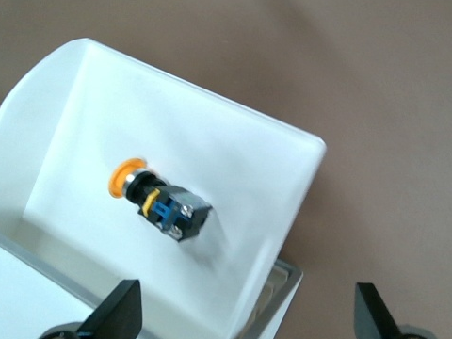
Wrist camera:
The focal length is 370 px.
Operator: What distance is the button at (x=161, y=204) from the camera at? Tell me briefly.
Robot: About 286 millimeters.
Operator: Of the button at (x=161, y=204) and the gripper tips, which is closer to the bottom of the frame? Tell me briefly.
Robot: The gripper tips are closer to the bottom edge than the button at (x=161, y=204).
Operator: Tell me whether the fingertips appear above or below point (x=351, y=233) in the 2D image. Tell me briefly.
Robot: In the 2D image, the fingertips are below point (x=351, y=233).
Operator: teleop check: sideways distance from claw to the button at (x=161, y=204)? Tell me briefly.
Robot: Should be 78 millimeters to the left.
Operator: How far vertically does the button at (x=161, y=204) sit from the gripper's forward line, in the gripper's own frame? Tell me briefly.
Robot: Estimate: 9 millimeters up.
